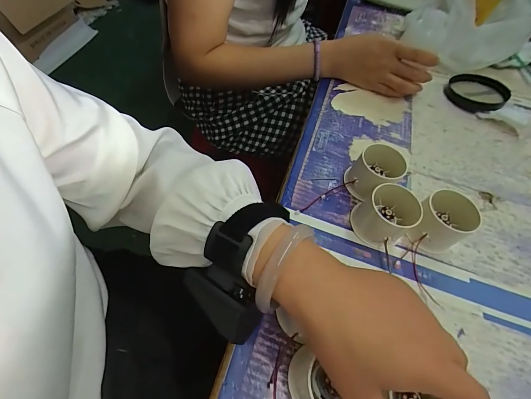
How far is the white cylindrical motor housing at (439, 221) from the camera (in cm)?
31.5
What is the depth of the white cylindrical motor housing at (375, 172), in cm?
34.6
